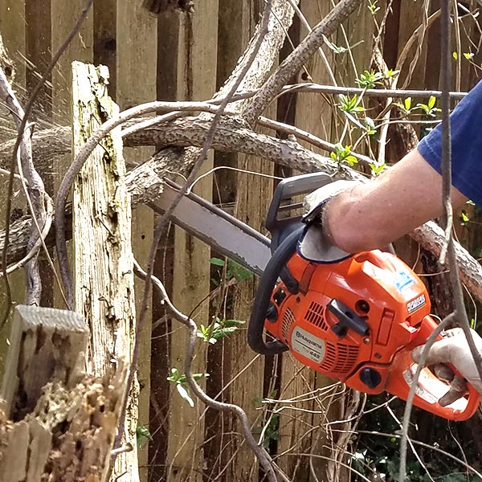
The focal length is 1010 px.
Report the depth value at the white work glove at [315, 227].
1.58 m.

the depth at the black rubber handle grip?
1.63 m.

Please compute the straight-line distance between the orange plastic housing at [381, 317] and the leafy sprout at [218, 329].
0.55 m.

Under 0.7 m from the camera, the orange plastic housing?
No.

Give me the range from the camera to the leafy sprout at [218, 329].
2.07 m.

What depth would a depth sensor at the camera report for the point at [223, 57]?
2.39 m.

